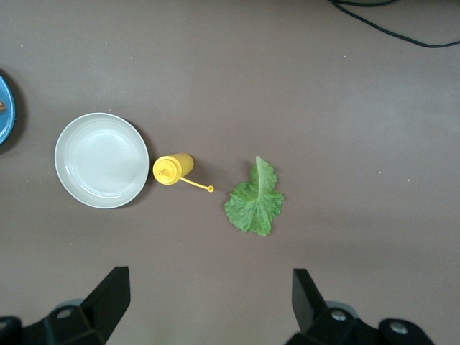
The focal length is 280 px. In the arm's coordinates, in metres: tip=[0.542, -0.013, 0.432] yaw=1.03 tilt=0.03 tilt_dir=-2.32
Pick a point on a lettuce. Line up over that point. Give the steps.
Lettuce: pixel (254, 202)
Spot straight below the gripper: (230, 179)
Error right in the image ≈ 0.049 m
Error up in the image ≈ -0.045 m
Image right, in the arm's axes = (cos(yaw), sin(yaw)) = (cos(1.03), sin(1.03)) = (0.515, 0.857)
Image up, in the arm's axes = (-sin(yaw), cos(yaw)) = (-0.857, 0.515)
Move = error right × image right + error up × image up = 0.049 × (0.515, 0.857) + (-0.045) × (-0.857, 0.515) = (0.064, 0.019) m
New position = tip + move = (0.542, -0.013) + (0.064, 0.019) = (0.606, 0.006) m
Distance to move = √(0.064² + 0.019²) = 0.067 m
Already lined up (within 0.02 m)? 0.067 ≥ 0.02, so no
